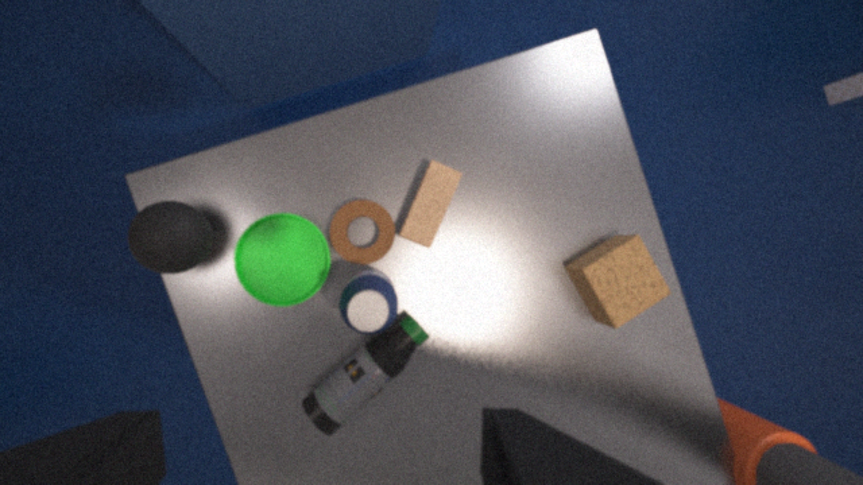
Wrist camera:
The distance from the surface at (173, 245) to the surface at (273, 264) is 4 inches.
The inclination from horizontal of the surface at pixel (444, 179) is 0 deg.
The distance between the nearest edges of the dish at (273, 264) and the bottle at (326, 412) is 3 inches.
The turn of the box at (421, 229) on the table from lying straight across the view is 67 deg.
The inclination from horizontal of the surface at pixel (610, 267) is 0 deg.
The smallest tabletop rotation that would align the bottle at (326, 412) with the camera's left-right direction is 41 deg.
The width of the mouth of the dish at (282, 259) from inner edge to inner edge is 3 inches.
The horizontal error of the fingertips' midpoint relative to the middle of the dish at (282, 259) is 3 inches.
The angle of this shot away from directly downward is 6 deg.
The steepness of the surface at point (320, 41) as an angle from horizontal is 90 deg.
